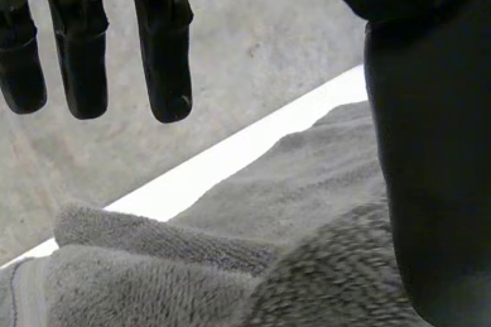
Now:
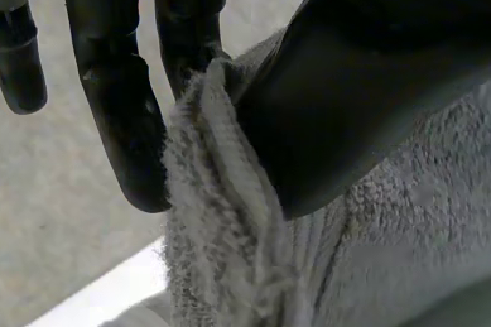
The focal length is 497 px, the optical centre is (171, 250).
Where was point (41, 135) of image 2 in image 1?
out of view
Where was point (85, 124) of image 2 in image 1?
out of view
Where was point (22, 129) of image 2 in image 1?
out of view
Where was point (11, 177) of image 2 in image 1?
out of view
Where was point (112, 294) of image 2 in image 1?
out of view
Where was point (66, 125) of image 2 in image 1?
out of view
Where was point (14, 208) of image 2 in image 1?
out of view
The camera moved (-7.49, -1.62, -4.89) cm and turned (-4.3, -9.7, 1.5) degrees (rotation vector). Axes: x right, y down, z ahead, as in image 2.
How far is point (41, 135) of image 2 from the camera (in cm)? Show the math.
Same point in image 1: out of view, so can't triangulate
Depth by eye ≈ 64.2 cm
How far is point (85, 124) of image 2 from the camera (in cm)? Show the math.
Same point in image 1: out of view, so can't triangulate
Depth by eye ≈ 66.1 cm
